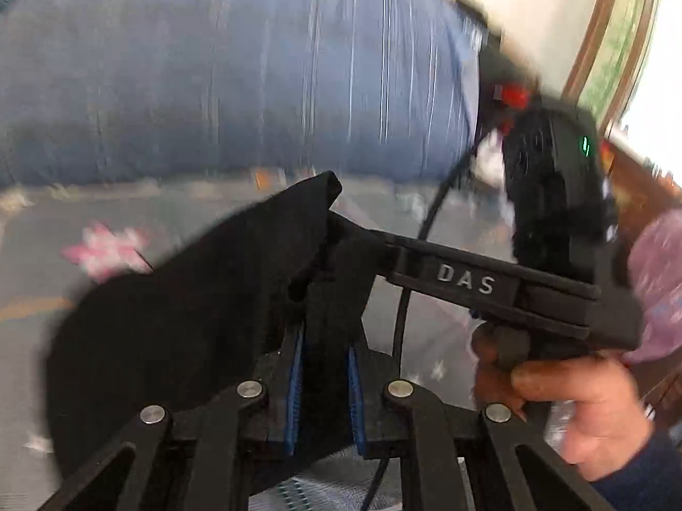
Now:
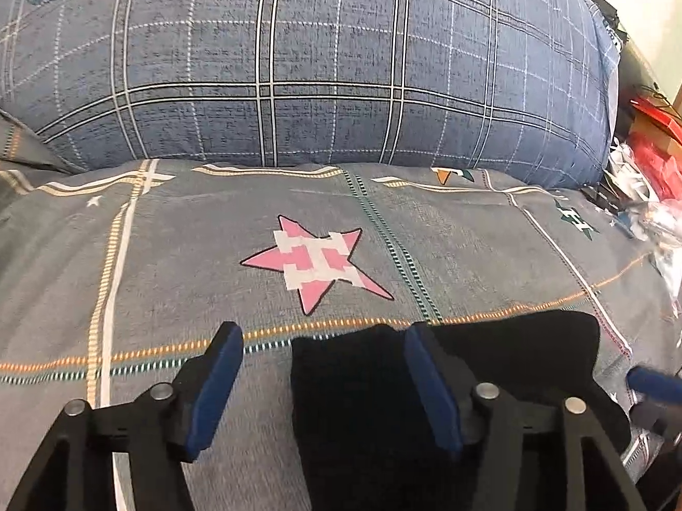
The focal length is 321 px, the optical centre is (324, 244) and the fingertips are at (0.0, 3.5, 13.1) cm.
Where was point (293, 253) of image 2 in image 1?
[96, 250]
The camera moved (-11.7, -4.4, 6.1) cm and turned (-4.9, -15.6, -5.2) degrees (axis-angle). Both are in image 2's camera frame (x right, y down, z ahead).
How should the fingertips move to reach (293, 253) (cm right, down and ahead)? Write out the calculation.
Match in image 1: (96, 250)
Lens distortion: too large to triangulate
Estimated depth ≈ 24.9 cm
Right of the camera = (x - centre x) · depth / focal length = (293 - 324) · 24.9 / 321 = -2.4 cm
Down from the camera = (y - centre y) · depth / focal length = (253 - 244) · 24.9 / 321 = 0.7 cm
Offset = (right, down, depth) - fingertips = (-2.4, 0.7, 24.9) - (0.0, 3.5, 13.1) = (-2.4, -2.8, 11.8) cm
Would the fingertips close on that exact spot? no
